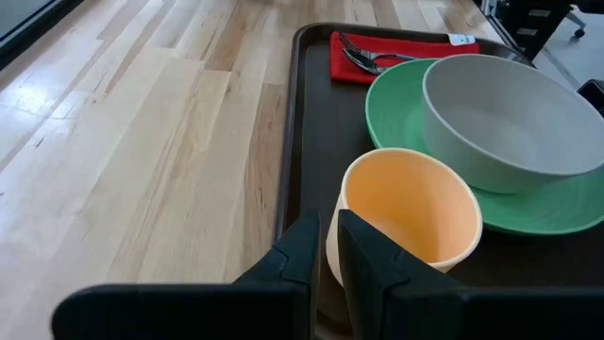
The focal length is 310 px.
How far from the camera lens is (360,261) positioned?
7.9 centimetres

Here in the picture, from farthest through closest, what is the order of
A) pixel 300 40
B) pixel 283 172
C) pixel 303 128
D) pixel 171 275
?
1. pixel 300 40
2. pixel 303 128
3. pixel 283 172
4. pixel 171 275

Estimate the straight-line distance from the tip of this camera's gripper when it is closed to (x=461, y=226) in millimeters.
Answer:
128

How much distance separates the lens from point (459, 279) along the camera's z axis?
0.25 m

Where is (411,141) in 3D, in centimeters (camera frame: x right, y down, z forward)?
(12.0, -3.5, 34.2)

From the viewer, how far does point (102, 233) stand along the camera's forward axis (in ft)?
0.83

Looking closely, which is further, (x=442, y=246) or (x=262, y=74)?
(x=262, y=74)

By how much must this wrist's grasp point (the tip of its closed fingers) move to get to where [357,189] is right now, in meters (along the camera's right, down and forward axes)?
(0.029, -0.007, 0.114)

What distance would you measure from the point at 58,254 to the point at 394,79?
376 mm

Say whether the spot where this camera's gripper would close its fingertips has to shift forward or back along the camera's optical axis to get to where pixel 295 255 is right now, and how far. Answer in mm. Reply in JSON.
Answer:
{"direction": "back", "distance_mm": 38}

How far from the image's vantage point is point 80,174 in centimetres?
28.9

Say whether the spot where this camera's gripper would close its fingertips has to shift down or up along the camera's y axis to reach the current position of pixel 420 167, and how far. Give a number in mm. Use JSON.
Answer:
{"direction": "up", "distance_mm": 22}

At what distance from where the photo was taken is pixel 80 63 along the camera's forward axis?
0.40 meters

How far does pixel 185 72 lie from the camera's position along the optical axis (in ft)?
1.33

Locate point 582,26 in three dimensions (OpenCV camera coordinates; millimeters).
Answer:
(2506, -1308, 2723)

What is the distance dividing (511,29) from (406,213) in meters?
0.72

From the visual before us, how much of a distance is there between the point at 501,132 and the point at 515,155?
1.35 inches

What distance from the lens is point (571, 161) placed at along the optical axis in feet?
0.94

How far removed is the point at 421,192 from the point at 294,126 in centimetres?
16.3

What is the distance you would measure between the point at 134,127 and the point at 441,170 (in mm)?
310

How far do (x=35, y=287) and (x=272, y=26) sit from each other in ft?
1.49

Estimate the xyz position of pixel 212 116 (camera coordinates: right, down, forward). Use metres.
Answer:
(-0.106, -0.065, 0.354)

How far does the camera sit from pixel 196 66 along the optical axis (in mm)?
414

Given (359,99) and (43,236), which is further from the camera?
(359,99)

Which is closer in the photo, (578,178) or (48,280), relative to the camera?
(48,280)

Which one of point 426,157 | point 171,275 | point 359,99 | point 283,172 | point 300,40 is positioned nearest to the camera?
point 426,157

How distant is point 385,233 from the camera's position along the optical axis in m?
0.26
